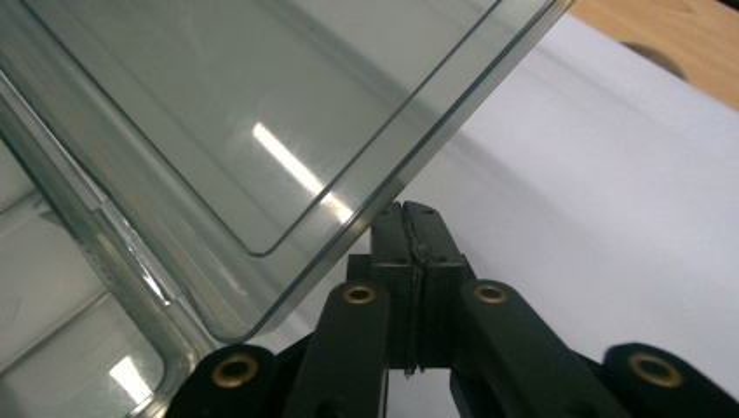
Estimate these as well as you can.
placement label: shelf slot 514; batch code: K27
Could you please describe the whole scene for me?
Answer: A clear plastic container with a raised, see-through lid fills the left and upper part of the view, with bright light reflecting off it. A black gripper with brass-coloured rings at its joints reaches up from the bottom, its jaws close to the lid's edge. Beneath them is a white surface, with some light brown wood showing at the top right.
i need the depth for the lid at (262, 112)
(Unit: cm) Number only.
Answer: 12.4
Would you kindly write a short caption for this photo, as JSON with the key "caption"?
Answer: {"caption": "A black gripper beside the edge of a clear plastic lid"}
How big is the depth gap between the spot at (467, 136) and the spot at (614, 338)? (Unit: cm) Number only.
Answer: 3.1
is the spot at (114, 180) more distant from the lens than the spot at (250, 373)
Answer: yes
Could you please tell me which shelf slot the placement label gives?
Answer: Shelf slot 514
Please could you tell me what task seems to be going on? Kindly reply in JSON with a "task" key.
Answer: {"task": "opening or closing the lid of a clear plastic container"}
